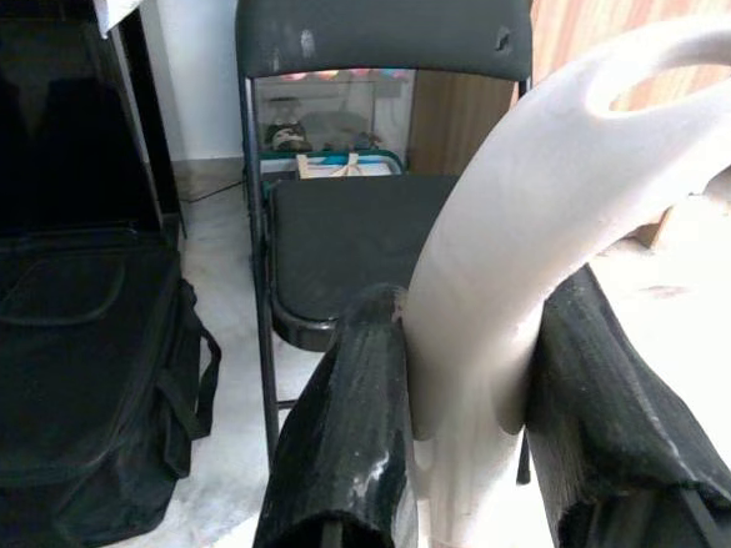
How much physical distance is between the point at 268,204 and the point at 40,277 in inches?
16.60

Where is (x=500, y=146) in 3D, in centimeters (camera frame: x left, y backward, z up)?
(-1.7, -6.4, 1.6)

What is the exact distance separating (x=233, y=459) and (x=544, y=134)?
943 mm

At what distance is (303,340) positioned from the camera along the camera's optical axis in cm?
57.9

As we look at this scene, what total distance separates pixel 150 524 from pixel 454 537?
2.754 feet

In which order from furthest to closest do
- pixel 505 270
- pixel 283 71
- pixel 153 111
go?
1. pixel 153 111
2. pixel 283 71
3. pixel 505 270

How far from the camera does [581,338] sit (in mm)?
66

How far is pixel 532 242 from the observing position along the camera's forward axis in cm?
6.0

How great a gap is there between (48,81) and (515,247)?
102.9cm

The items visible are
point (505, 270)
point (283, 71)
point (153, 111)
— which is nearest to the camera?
point (505, 270)

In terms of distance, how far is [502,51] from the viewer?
76.5 centimetres

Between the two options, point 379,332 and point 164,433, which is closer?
point 379,332

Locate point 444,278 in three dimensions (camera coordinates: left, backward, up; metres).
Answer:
(-0.010, -0.067, -0.001)

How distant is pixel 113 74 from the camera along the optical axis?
86.2 cm

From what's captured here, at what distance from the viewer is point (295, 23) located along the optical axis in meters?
0.699

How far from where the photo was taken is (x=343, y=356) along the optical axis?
69mm

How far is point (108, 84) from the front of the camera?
87.8 cm

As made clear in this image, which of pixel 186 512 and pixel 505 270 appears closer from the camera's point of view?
pixel 505 270

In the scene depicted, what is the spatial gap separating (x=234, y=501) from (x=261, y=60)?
2.260ft

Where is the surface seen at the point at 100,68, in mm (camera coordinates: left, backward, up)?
(444, -859, 346)

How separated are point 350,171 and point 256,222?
0.441m

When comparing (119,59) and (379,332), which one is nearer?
(379,332)

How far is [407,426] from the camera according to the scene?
0.212 feet
